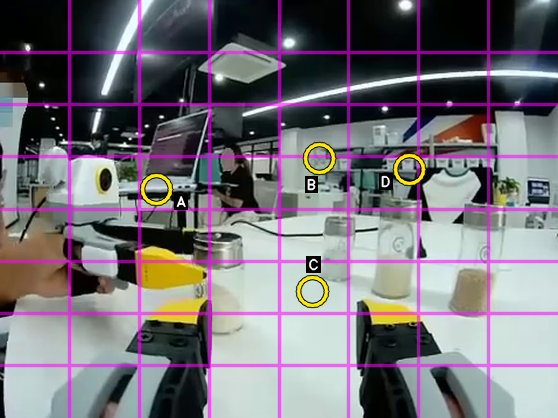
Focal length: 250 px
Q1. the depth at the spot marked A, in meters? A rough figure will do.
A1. Around 0.6m.

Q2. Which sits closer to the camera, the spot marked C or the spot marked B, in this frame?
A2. the spot marked C

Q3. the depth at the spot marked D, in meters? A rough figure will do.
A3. I'd say 4.5m.

